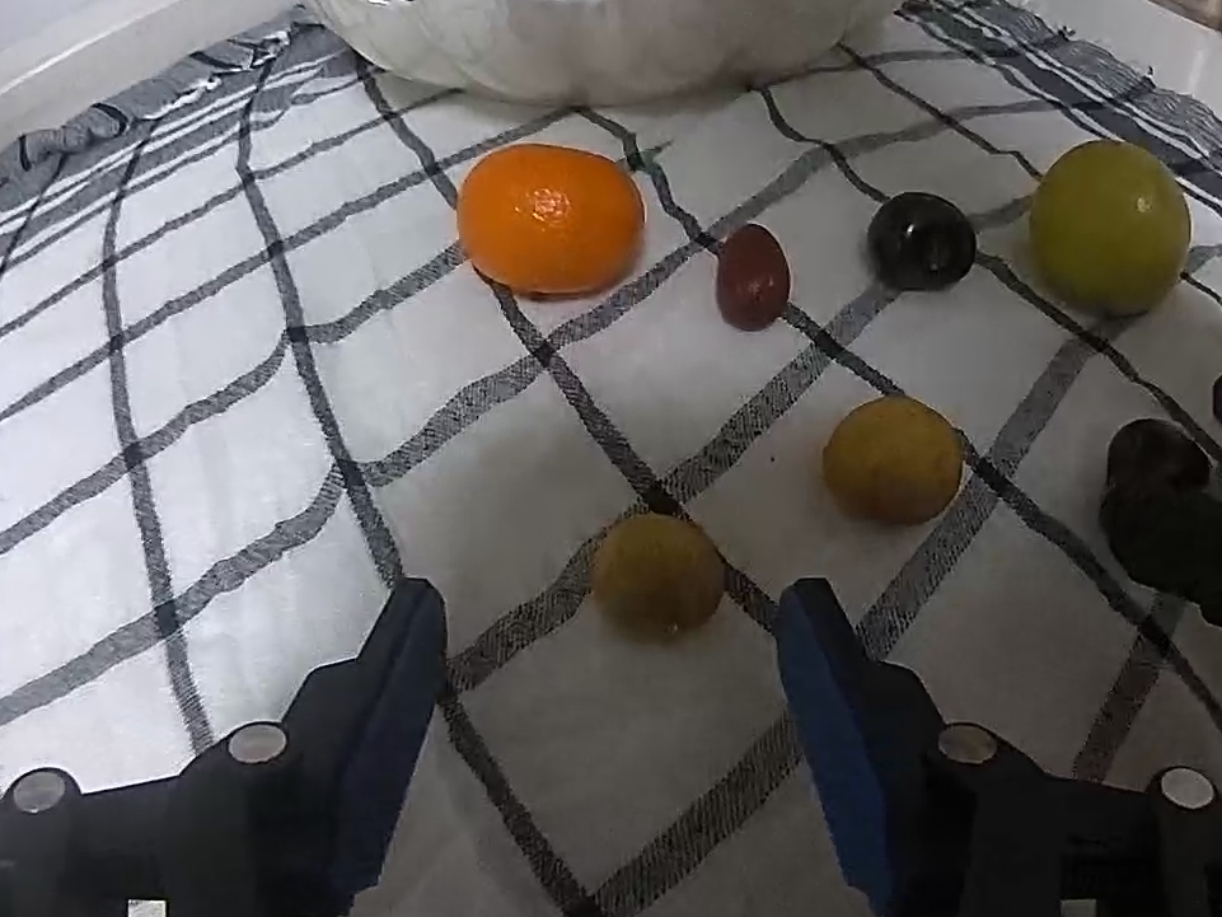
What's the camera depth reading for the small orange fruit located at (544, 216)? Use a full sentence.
From where the picture was taken, the small orange fruit located at (544, 216) is about 18.2 cm away.
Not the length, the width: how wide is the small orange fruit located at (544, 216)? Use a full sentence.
The real-world width of the small orange fruit located at (544, 216) is close to 4.6 cm.
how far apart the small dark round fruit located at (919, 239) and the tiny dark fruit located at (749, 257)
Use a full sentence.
As the crow flies, the small dark round fruit located at (919, 239) to the tiny dark fruit located at (749, 257) is 4.5 cm.
